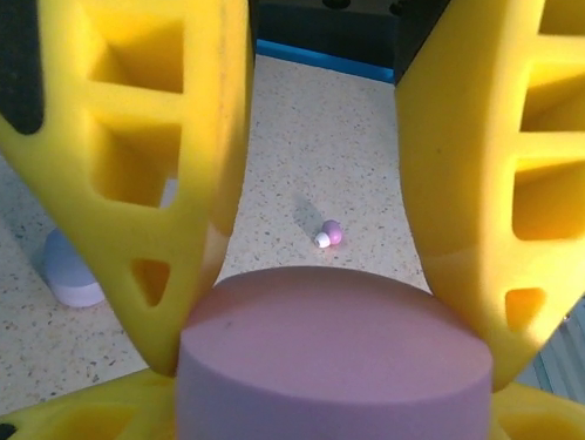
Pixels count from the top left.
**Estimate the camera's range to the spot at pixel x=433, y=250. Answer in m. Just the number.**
0.069

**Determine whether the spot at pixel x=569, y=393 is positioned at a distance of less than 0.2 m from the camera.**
no

